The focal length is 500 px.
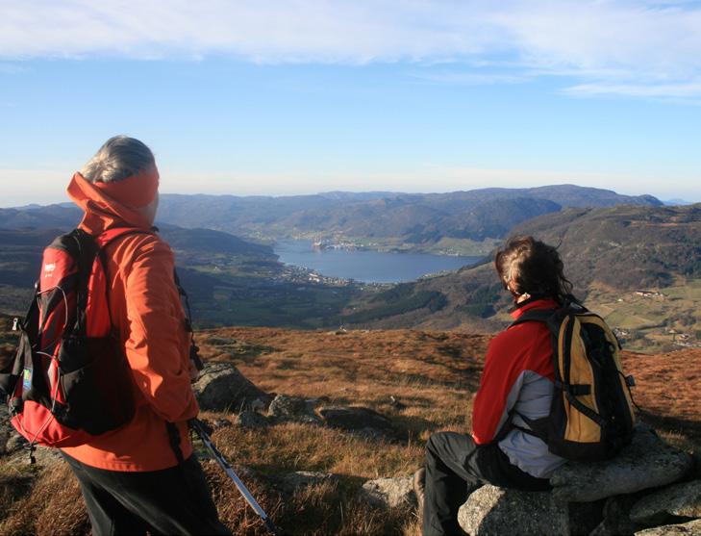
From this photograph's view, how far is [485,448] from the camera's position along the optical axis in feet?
13.1

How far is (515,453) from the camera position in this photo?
12.9 ft

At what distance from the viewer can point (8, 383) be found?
314 centimetres

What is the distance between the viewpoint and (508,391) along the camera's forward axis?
3.82m

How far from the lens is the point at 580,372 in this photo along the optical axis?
11.9 ft

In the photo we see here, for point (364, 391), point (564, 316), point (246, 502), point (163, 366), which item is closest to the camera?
point (163, 366)

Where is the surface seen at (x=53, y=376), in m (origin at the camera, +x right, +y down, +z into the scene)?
(-1.70, 0.62, 2.88)

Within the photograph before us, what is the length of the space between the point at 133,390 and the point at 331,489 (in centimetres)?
328

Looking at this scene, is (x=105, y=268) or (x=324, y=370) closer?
(x=105, y=268)

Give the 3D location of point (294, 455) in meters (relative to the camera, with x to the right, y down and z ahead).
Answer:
(-0.83, 2.78, 7.46)

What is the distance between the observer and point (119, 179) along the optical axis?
123 inches

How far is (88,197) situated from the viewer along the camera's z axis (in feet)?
10.6

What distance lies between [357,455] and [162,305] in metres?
5.46

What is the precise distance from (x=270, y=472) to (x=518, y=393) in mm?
4028

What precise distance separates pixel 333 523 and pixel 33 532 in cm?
265

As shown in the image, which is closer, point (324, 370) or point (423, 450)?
point (423, 450)

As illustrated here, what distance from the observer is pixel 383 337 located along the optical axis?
124ft

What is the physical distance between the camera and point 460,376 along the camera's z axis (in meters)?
24.5

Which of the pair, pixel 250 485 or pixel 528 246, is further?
pixel 250 485

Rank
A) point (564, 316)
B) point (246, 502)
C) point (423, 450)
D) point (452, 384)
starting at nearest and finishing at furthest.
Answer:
point (564, 316)
point (246, 502)
point (423, 450)
point (452, 384)

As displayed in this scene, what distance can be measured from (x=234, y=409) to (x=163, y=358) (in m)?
9.62

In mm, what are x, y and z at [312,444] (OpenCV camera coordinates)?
(-596, 2797, 7992)

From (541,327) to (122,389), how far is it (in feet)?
9.60
